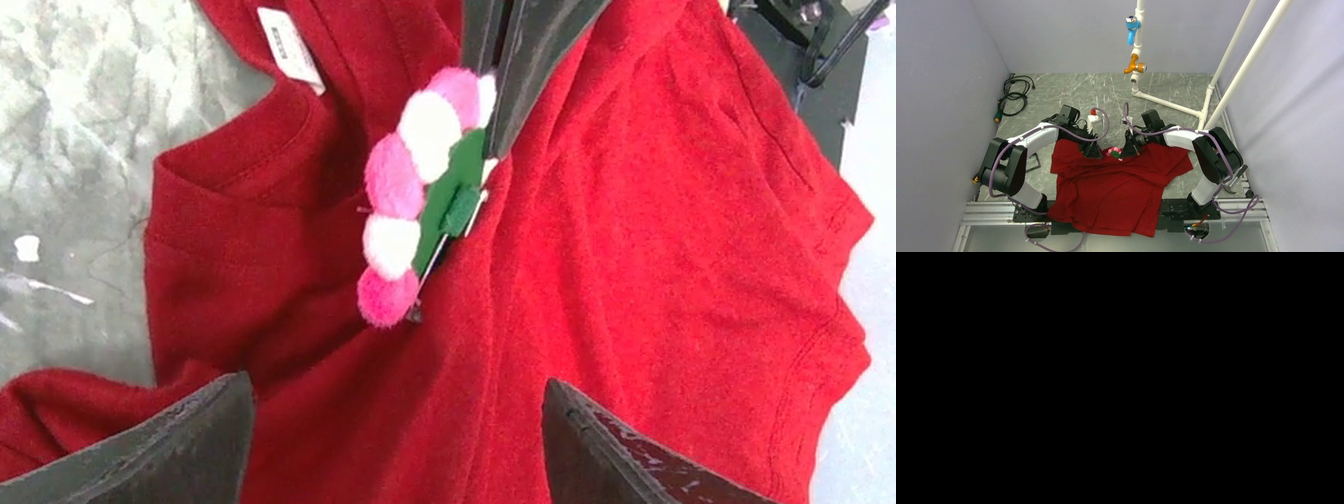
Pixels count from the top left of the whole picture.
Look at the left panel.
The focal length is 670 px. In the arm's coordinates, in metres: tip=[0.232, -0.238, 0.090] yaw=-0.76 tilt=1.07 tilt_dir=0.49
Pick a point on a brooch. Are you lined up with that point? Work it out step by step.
Brooch: at (426, 197)
Going straight down, the gripper lands at: (316, 389)
Error right in the picture ~ 0.008 m
Error up in the picture ~ 0.046 m
Picture right, in the arm's axes = (cos(yaw), sin(yaw)) = (cos(-0.76), sin(-0.76)) = (0.725, -0.689)
Picture up, in the arm's axes = (-sin(yaw), cos(yaw)) = (0.689, 0.725)
Move = error right * picture right + error up * picture up = 0.008 * (0.725, -0.689) + 0.046 * (0.689, 0.725) = (0.037, 0.028) m
New position = tip + move = (0.232, -0.238) + (0.037, 0.028) = (0.269, -0.210) m
Length of the move = sqrt(0.037**2 + 0.028**2) = 0.046 m
Lined up (within 0.02 m)? 0.046 >= 0.02, so no
